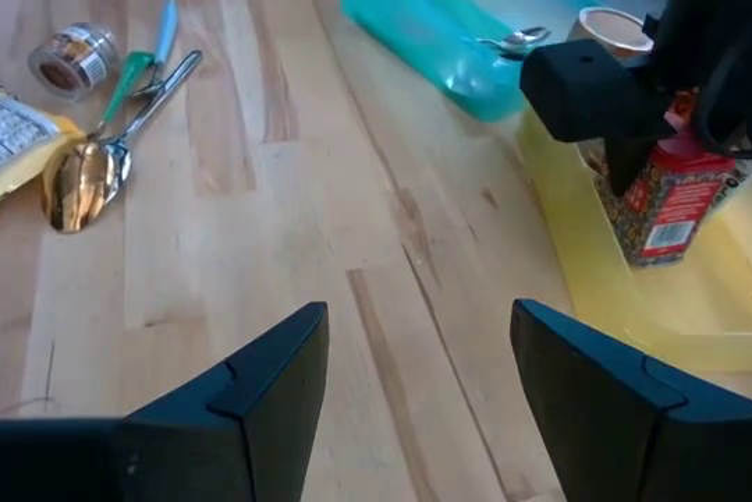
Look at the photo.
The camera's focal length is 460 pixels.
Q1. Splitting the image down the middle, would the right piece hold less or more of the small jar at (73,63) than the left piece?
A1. Less.

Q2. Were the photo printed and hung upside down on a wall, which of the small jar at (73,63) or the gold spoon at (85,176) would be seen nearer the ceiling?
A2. The gold spoon.

